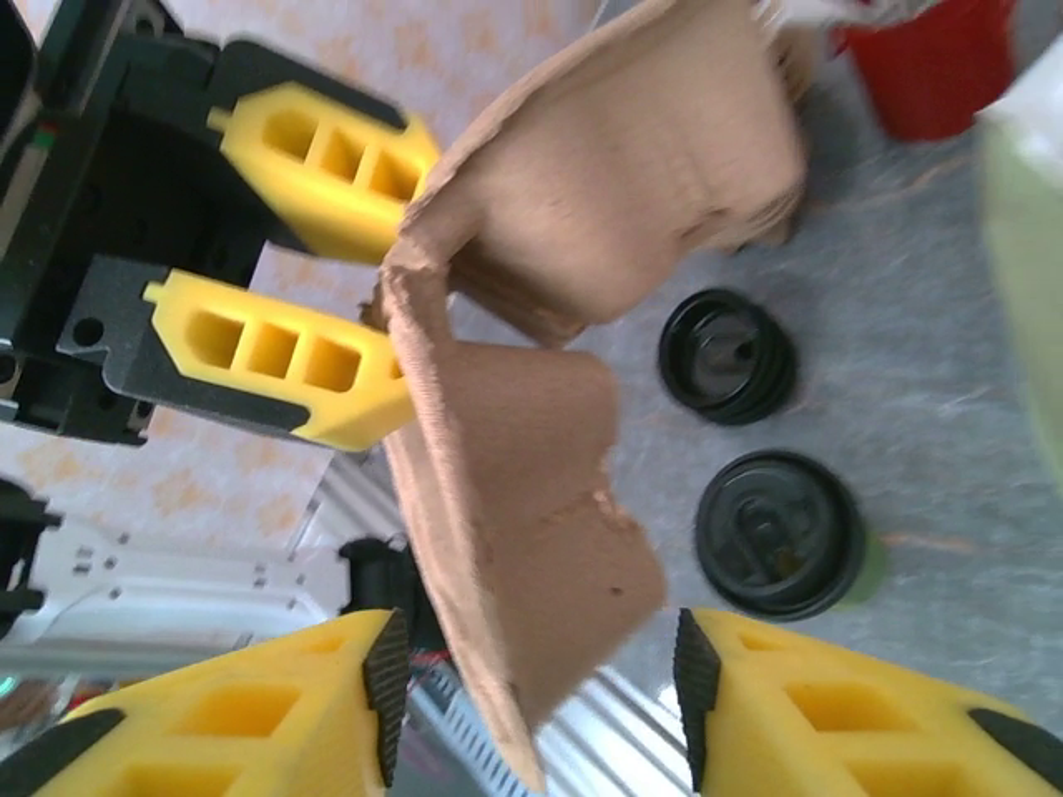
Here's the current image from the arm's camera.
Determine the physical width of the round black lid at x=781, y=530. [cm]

8.2

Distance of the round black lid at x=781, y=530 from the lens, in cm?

32.7

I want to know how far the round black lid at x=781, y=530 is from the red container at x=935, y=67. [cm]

31.7

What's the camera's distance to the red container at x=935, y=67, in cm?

40.9

